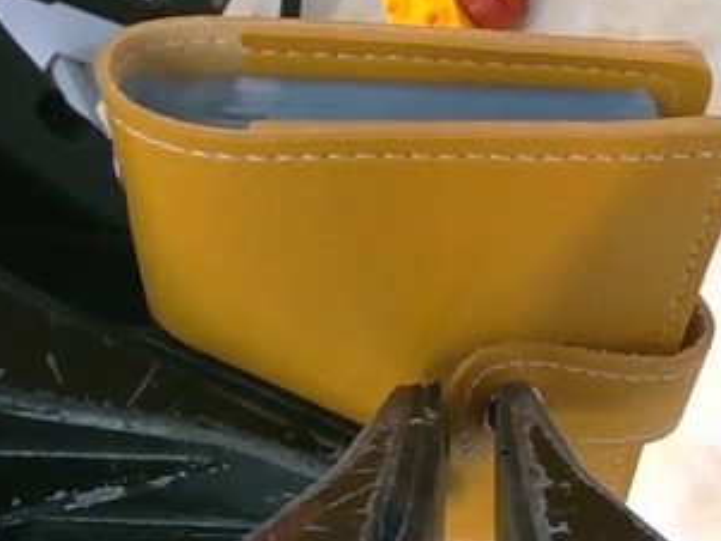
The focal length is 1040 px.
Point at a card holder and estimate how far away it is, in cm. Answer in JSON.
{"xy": [458, 252], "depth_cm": 12.6}
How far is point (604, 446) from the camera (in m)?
0.15
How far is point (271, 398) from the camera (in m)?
0.15
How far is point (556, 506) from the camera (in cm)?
9.7
